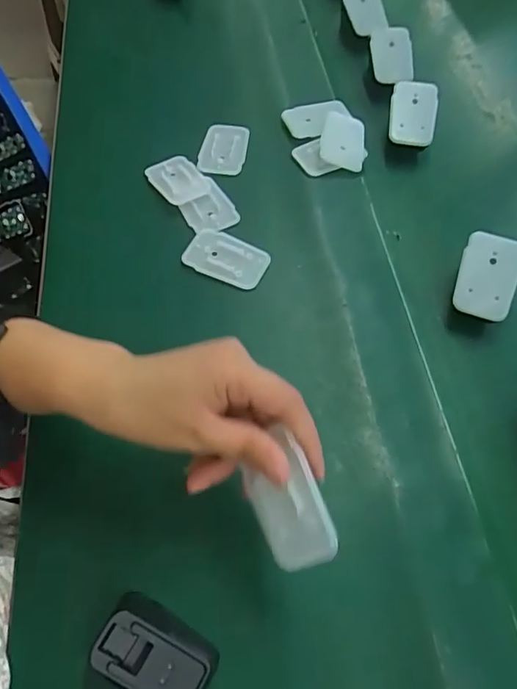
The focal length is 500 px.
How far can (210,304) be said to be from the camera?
43.9 centimetres

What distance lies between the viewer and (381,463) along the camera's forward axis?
33.8 centimetres

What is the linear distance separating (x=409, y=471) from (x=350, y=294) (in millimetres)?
145

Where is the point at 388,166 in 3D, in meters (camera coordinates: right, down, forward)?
(0.127, -0.173, 0.484)

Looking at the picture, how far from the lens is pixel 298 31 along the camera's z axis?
1.923ft

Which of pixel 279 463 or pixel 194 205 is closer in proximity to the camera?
pixel 279 463

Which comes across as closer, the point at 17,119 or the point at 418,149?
the point at 418,149

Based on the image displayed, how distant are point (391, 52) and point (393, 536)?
1.555ft

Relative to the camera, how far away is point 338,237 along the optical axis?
1.401 feet

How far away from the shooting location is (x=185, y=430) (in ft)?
0.832

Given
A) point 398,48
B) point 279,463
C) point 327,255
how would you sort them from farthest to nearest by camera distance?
point 398,48, point 327,255, point 279,463

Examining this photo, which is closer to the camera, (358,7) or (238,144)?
(238,144)

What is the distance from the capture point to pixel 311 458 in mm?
257

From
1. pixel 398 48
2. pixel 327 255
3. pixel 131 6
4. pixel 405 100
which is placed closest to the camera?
pixel 327 255

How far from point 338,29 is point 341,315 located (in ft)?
1.362

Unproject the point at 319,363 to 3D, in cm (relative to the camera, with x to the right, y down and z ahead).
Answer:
(4.6, 1.4, 38.2)

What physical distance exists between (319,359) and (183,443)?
15.7 cm

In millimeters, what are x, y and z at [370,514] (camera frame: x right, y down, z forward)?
(74, 112, 329)

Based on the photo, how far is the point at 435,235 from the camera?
0.454m

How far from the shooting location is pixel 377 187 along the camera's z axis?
1.543 ft

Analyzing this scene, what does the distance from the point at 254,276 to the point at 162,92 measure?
0.605 m

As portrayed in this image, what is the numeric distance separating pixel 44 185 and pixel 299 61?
36.7 centimetres

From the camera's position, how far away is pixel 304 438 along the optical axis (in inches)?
10.02
